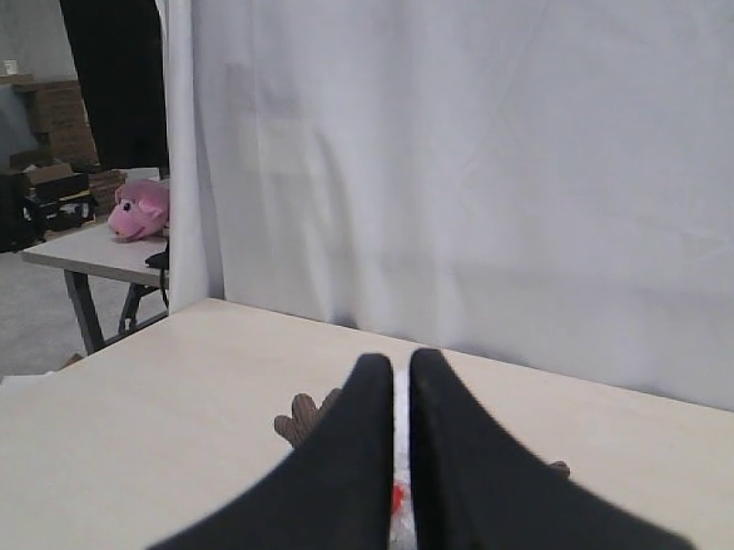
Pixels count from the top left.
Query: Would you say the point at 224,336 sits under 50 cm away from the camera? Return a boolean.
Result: false
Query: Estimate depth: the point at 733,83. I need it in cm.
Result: 59.4 cm
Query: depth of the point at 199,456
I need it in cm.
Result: 66.5 cm
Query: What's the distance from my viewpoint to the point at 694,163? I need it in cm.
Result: 63.4 cm
